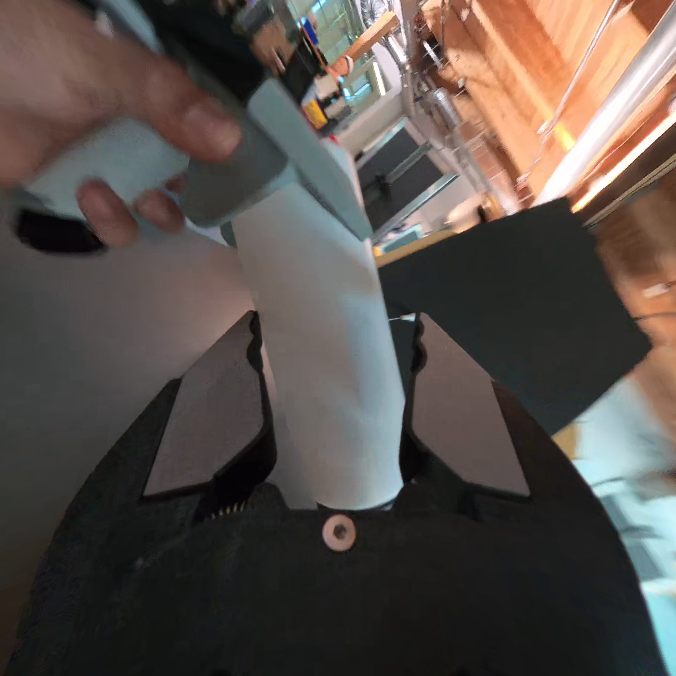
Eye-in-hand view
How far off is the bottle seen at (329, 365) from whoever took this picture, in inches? Somewhere near 4.6 inches.
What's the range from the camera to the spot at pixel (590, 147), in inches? That's 97.5 inches.
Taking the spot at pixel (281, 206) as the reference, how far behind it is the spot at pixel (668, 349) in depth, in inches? Close to 153.3 inches.
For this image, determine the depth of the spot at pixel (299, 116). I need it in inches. Around 4.1 inches.
